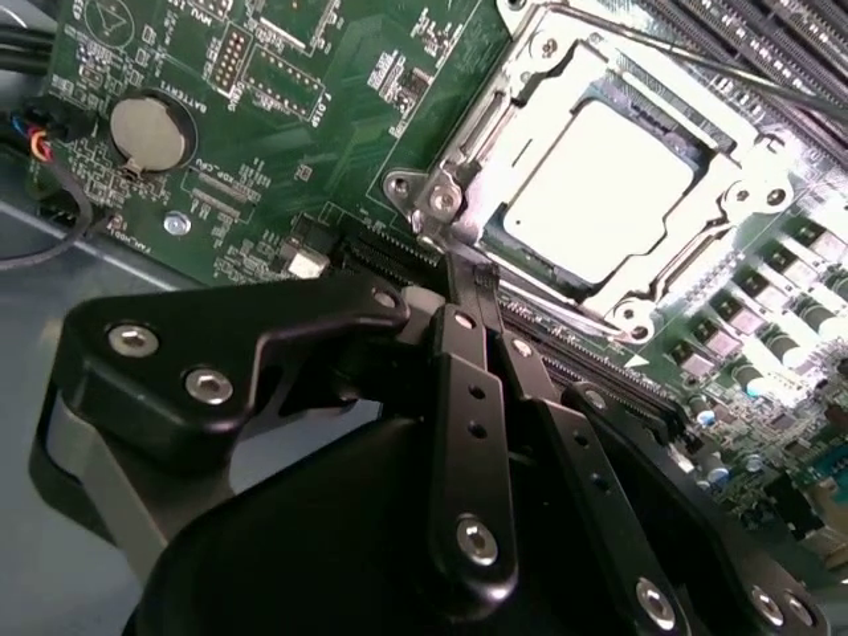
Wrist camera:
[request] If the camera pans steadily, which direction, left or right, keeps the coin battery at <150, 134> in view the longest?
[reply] left
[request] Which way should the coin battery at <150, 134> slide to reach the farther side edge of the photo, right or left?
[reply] right
